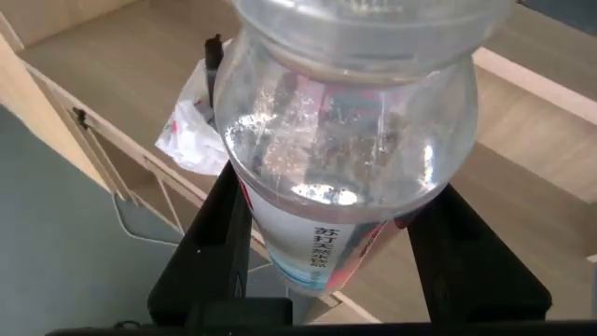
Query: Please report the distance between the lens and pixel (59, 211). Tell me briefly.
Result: Estimated at 108.5 cm.
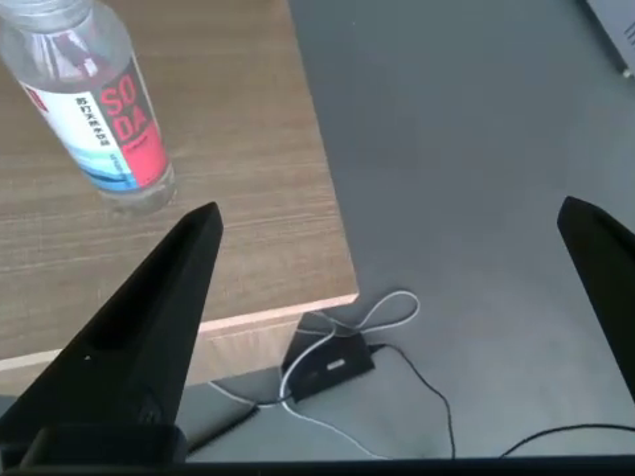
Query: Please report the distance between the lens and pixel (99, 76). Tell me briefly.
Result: Estimated at 22.3 cm.
